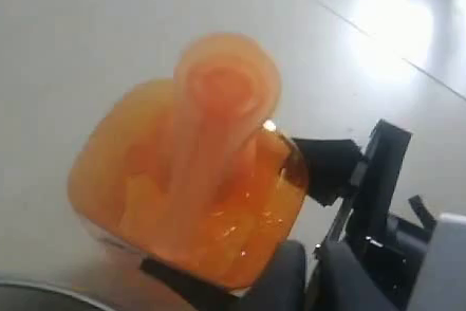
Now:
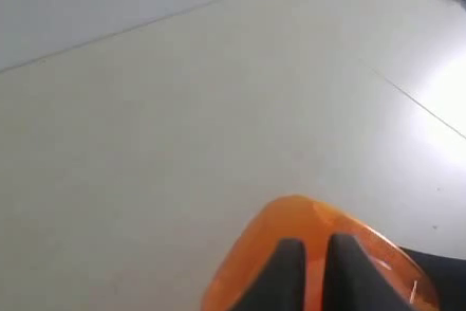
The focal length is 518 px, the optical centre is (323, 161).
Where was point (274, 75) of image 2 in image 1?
out of view
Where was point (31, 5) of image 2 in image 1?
out of view
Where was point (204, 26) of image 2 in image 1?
out of view
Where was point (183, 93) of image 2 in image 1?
[85, 16]
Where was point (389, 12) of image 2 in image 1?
out of view
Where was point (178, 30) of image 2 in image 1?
out of view
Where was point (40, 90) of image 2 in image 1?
out of view
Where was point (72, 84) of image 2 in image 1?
out of view
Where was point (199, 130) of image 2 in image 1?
[105, 53]
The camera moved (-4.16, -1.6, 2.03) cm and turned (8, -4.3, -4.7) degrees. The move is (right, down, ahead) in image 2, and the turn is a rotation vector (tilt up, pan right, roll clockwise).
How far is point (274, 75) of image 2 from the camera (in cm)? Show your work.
Same point in image 1: out of view, so can't triangulate
Estimated depth ≈ 59.7 cm
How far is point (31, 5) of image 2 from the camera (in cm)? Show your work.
Same point in image 1: out of view, so can't triangulate
Estimated depth ≈ 43.1 cm
